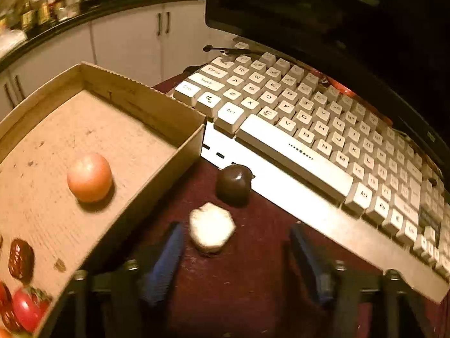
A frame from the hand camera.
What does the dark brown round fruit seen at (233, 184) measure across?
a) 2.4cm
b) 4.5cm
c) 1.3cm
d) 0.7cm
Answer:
a) 2.4cm
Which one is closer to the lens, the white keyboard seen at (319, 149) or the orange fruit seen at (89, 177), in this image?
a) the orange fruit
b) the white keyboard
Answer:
a) the orange fruit
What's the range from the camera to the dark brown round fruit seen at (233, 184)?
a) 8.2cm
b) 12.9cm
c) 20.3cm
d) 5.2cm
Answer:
b) 12.9cm
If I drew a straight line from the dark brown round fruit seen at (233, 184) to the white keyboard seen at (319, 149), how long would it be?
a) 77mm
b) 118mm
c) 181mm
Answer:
a) 77mm
